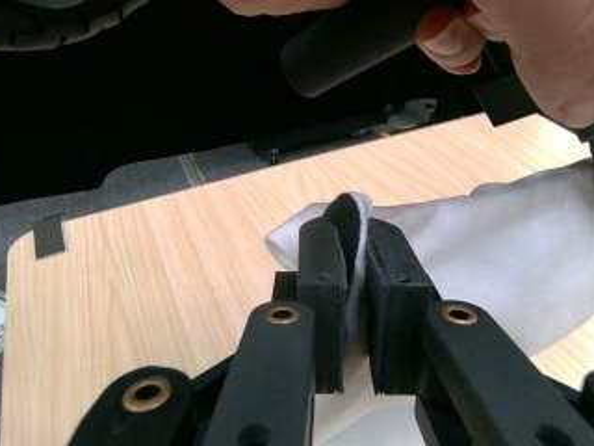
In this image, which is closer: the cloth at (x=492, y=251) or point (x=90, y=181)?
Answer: cloth at (x=492, y=251)
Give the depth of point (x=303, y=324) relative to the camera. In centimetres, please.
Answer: 6.7
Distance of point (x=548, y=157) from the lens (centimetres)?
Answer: 43.5
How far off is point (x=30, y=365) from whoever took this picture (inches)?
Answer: 10.0
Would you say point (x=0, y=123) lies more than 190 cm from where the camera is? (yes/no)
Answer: no
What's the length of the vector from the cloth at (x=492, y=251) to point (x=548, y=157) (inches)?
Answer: 14.8
